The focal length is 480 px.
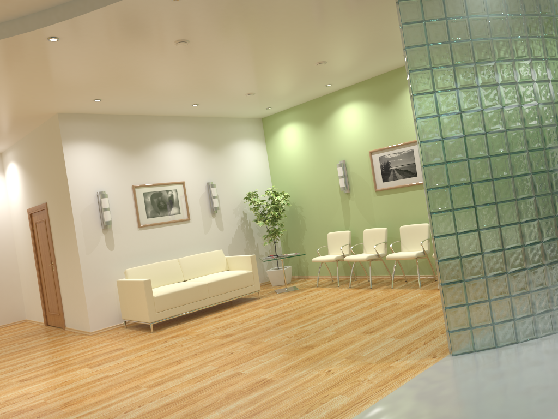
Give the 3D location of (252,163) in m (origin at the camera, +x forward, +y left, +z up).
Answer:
(9.71, 0.54, 0.92)

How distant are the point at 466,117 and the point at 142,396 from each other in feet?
12.0

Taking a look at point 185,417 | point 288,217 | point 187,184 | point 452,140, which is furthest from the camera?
point 288,217

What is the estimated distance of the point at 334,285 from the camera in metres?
8.34

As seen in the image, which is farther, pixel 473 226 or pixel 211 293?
pixel 211 293

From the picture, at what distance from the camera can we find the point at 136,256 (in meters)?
7.82

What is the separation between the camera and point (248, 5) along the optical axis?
452 centimetres

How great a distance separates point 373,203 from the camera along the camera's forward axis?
824 centimetres

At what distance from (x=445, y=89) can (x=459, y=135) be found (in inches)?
15.6

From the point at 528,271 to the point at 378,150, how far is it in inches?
165

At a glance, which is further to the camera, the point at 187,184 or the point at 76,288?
the point at 187,184

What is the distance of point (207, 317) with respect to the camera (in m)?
7.23

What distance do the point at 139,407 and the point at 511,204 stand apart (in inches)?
140

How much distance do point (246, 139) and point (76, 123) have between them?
3339mm

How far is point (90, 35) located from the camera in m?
4.65

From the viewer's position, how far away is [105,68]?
18.4 feet

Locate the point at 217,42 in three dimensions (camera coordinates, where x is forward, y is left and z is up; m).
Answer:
(5.33, 0.68, 1.84)

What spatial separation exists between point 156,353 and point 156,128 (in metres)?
4.15

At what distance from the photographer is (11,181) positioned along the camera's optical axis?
925 cm

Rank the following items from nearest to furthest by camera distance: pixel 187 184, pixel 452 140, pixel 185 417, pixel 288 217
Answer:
1. pixel 185 417
2. pixel 452 140
3. pixel 187 184
4. pixel 288 217

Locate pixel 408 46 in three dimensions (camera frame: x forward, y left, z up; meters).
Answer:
(4.03, -1.08, 1.36)

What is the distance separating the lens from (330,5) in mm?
4792
